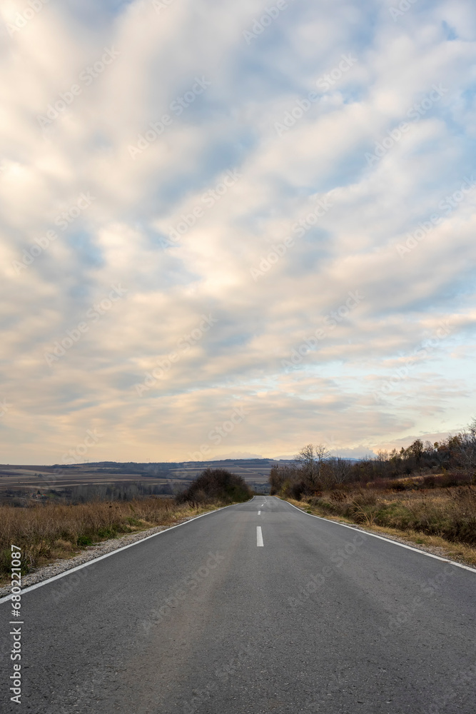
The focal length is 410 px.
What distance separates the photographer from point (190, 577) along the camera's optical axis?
22.2ft

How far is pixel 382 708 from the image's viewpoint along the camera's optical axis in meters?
2.85

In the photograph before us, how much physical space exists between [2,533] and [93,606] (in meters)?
4.69

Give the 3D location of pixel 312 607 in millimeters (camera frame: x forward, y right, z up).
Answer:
(5230, 949, -3170)

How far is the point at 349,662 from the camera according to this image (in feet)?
11.8

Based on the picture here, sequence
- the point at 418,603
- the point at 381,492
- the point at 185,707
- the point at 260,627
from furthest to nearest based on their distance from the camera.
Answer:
1. the point at 381,492
2. the point at 418,603
3. the point at 260,627
4. the point at 185,707

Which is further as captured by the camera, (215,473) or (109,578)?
(215,473)

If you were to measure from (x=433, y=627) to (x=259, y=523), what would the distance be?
12.8 meters

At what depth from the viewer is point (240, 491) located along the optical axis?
65.2m

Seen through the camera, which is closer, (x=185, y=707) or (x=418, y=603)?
(x=185, y=707)

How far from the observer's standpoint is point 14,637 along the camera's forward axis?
13.8 feet

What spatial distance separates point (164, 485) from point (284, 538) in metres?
61.8

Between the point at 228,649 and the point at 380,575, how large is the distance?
409cm

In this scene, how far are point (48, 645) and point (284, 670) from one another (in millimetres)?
2274

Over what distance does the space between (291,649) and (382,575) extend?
149 inches

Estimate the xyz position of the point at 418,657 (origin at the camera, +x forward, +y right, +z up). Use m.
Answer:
(3.71, 1.62, -2.70)

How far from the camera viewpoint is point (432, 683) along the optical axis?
3203 mm

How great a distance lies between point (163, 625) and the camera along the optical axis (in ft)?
15.0

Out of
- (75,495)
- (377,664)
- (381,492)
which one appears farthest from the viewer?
(381,492)

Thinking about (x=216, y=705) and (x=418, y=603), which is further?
(x=418, y=603)

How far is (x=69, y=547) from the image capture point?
9.80m

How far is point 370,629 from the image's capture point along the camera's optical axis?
442 cm

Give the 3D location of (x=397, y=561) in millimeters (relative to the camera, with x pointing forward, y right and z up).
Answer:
(8203, 3177, -4063)
